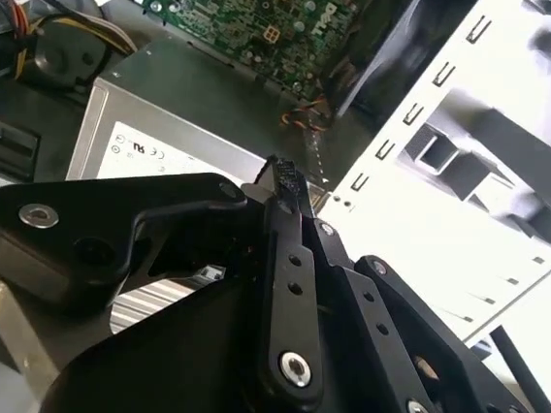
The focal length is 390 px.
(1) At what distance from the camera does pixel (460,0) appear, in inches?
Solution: 6.8 inches
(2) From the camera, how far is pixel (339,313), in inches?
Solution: 3.5 inches
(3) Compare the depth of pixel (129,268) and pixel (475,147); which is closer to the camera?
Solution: pixel (129,268)
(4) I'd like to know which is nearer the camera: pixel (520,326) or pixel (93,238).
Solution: pixel (93,238)
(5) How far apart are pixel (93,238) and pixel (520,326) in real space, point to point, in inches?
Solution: 83.3 inches
